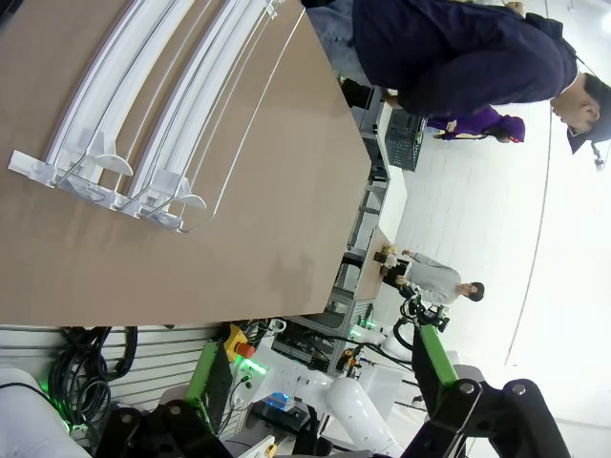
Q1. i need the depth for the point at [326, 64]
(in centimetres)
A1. ~70.5 cm

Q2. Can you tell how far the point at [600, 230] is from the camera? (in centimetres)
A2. ~347.3 cm

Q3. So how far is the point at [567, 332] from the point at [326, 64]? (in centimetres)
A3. ~454.3 cm

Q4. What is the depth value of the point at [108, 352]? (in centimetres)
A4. ~53.7 cm

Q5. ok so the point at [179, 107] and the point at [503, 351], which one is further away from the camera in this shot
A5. The point at [503, 351]

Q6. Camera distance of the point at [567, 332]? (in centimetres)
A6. ~339.4 cm

